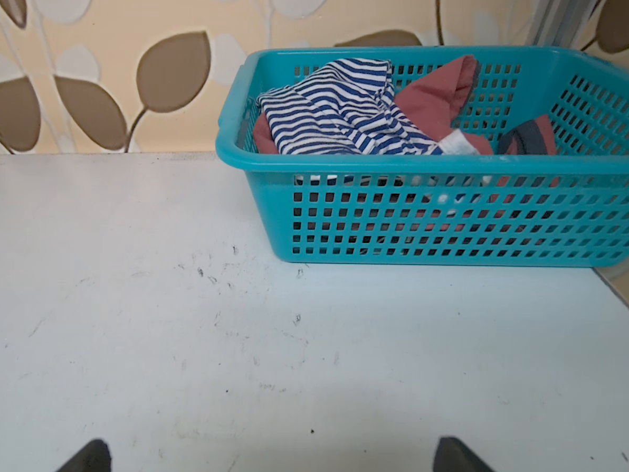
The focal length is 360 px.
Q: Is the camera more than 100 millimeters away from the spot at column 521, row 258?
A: yes
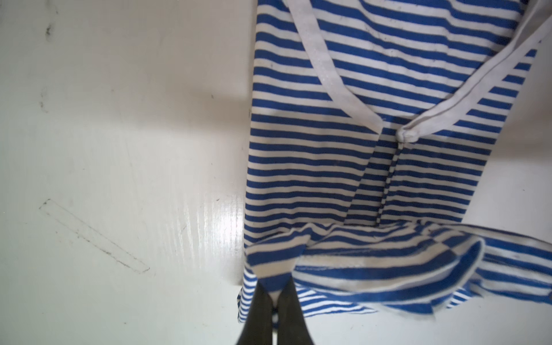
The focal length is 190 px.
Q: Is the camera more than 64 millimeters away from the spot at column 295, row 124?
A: yes
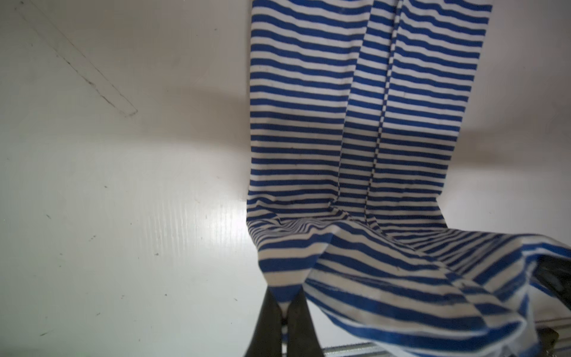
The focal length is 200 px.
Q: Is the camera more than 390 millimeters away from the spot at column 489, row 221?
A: no
